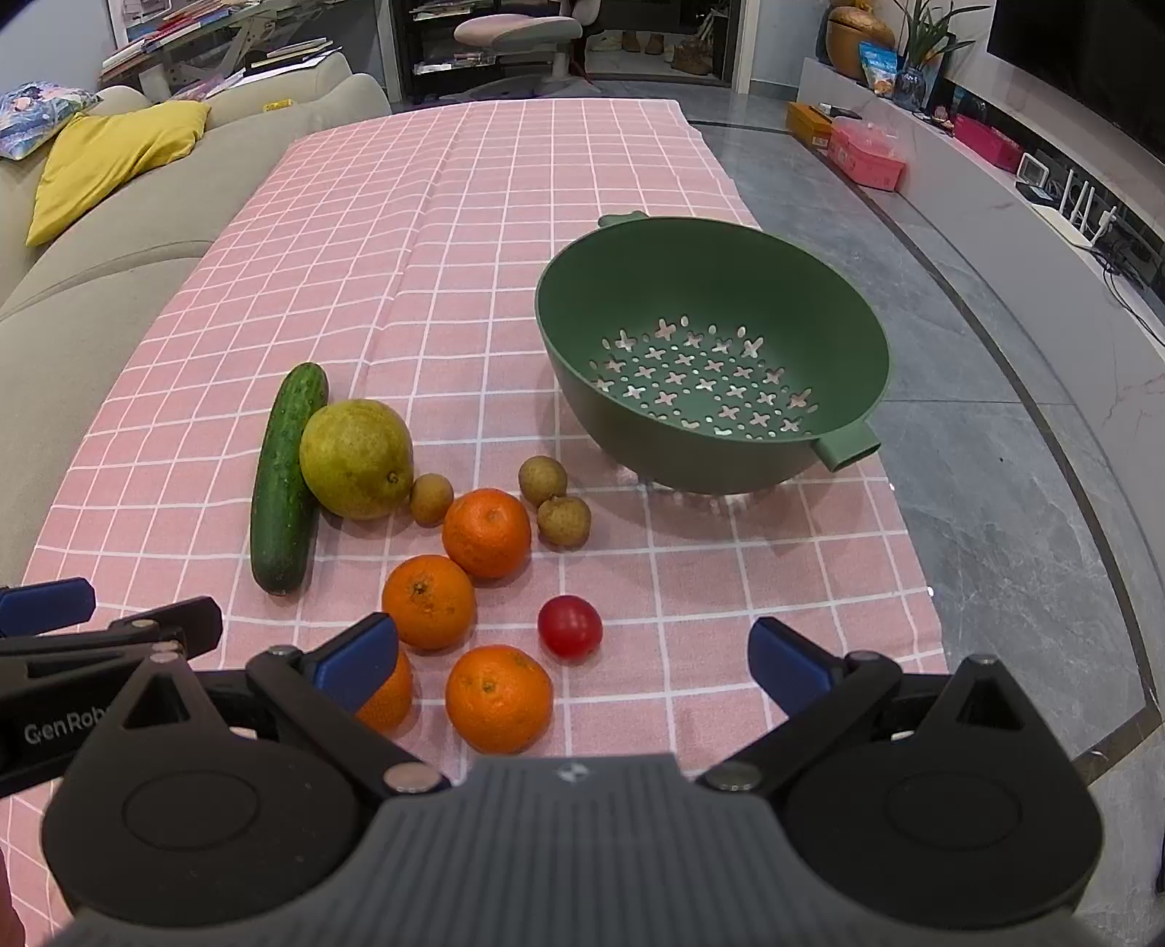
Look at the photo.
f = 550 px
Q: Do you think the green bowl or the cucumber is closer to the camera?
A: cucumber
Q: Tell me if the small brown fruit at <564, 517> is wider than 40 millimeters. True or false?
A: false
